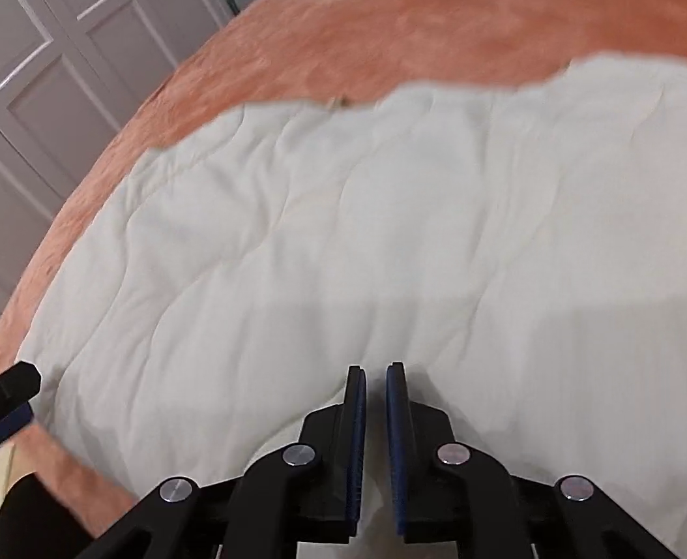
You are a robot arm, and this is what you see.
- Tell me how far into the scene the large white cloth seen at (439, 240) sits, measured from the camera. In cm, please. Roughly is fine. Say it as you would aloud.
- Fourteen centimetres
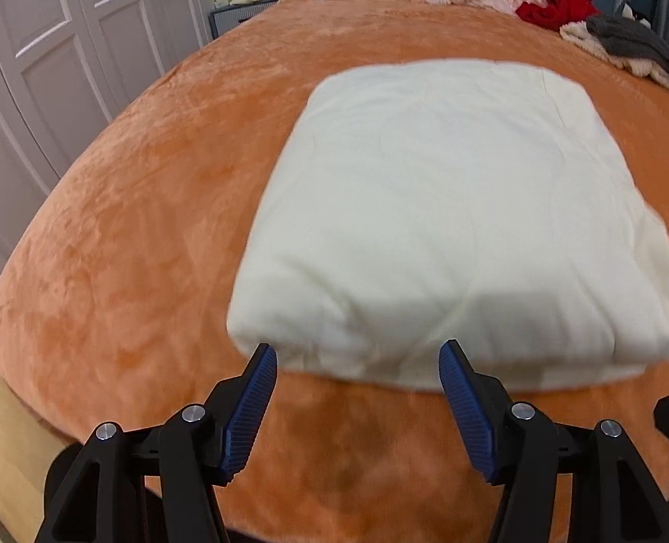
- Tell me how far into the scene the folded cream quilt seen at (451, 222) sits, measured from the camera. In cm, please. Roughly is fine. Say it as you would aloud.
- Twelve centimetres
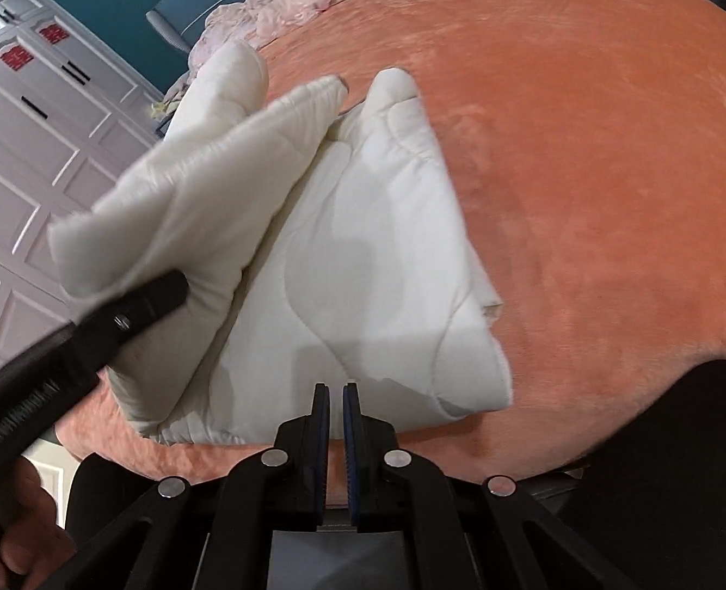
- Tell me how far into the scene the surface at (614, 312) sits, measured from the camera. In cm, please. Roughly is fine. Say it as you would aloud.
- Fourteen centimetres
